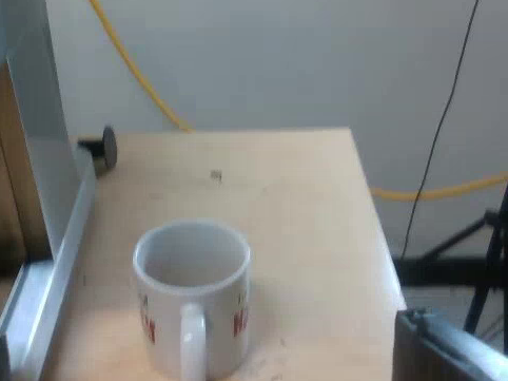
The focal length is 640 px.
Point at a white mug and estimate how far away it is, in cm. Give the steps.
Location: (192, 298)
Edge pixels: (142, 320), (249, 310)
Span in the image = sqrt((249 - 142)^2 + (320 - 310)^2) = 107 px
True span: about 7.5 cm
Distance from the camera = focal length * true span / span in the image = 640 * 7.5 / 107 = 44.9 cm
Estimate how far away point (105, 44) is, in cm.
119.2
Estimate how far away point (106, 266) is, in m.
0.582
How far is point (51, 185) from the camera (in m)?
0.516
